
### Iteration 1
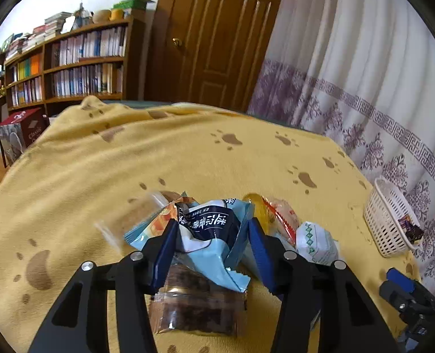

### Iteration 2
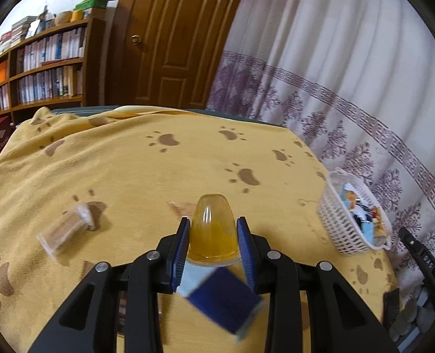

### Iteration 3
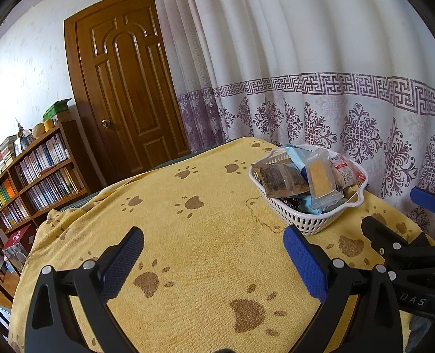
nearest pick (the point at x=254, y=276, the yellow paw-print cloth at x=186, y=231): the point at x=254, y=276
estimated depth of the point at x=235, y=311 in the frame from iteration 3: 15.3 cm
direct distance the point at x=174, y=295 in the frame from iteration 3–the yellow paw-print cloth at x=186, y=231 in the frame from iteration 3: 11.6 cm
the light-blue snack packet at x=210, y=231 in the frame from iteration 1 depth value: 10.8 cm
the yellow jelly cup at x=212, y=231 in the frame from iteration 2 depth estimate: 10.7 cm
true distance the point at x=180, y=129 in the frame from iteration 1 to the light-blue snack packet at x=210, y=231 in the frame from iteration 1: 25.2 cm
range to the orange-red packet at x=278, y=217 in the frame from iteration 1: 16.0 cm
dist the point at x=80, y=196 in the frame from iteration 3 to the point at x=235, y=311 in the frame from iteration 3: 134.5 cm
